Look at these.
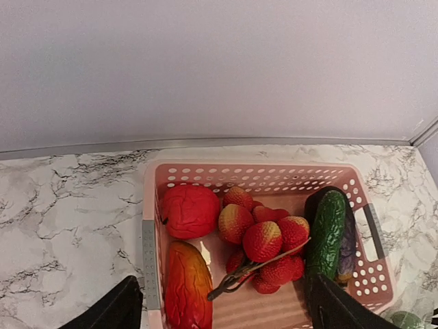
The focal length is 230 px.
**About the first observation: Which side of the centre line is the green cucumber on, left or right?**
Right.

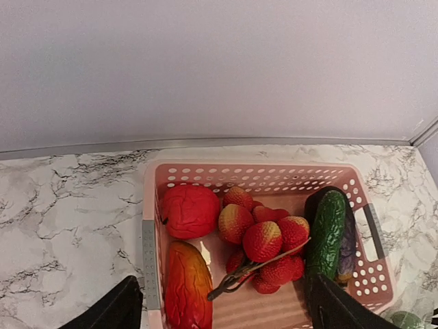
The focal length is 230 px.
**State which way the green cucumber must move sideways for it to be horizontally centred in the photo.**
Left.

